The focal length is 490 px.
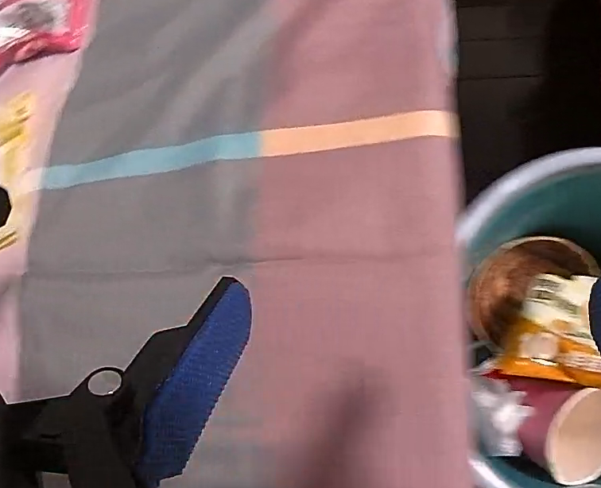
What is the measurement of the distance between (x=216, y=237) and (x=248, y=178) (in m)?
0.035

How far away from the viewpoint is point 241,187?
250 mm

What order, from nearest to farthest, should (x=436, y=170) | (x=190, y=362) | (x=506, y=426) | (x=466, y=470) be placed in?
(x=190, y=362) < (x=466, y=470) < (x=436, y=170) < (x=506, y=426)

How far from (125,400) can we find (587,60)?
977mm

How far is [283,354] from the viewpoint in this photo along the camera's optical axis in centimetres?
21.8

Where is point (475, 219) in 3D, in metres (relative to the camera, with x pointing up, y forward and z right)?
(0.013, 0.265, 0.099)

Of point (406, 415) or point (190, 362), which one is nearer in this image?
point (190, 362)

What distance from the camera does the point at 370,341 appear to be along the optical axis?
0.210 m

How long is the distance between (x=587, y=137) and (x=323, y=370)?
744mm

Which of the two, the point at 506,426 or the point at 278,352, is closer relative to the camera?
the point at 278,352

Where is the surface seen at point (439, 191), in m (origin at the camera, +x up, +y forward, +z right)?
(0.025, 0.226, 0.066)

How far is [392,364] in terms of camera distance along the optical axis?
20.5 centimetres

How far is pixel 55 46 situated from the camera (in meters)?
0.326

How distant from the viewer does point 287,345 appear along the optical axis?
0.716ft

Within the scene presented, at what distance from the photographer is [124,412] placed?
0.081 metres

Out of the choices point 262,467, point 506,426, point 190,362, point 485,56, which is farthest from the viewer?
point 485,56

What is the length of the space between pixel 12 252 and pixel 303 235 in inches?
7.68

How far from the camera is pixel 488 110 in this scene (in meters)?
0.798

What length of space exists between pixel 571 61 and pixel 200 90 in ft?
2.647

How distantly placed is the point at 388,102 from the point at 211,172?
10.2cm

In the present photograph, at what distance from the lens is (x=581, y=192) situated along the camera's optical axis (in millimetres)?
285

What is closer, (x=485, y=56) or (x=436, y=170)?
(x=436, y=170)

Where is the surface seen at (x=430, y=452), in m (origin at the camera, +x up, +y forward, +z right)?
(-0.090, 0.189, 0.049)
